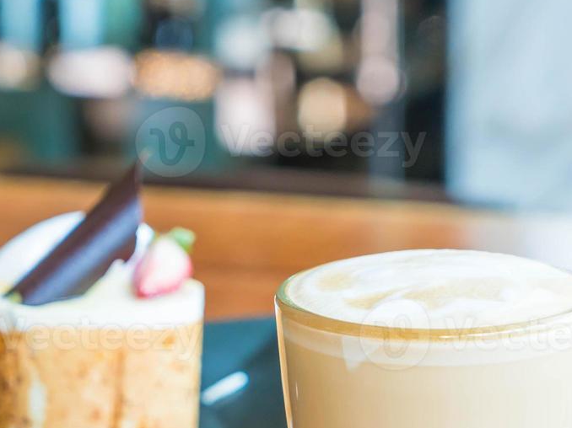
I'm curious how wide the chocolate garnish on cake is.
roughly 0.7 inches
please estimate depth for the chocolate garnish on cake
Roughly 23.7 inches from the viewpoint.
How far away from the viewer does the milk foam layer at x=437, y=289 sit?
That's 18.7 inches.
